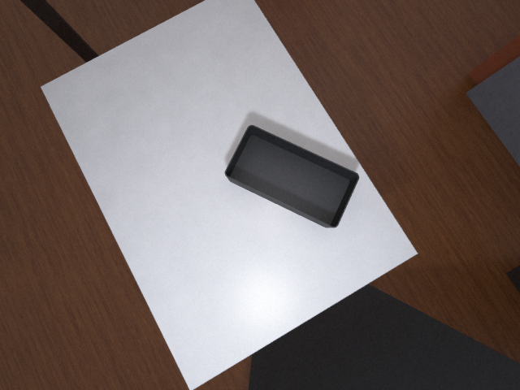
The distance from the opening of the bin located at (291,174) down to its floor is 6 cm.
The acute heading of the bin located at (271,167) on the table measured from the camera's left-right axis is 26°.
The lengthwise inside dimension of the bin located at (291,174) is 26 cm.
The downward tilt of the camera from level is 82°.
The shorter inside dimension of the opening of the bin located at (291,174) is 12 cm.
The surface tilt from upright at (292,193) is 90°.
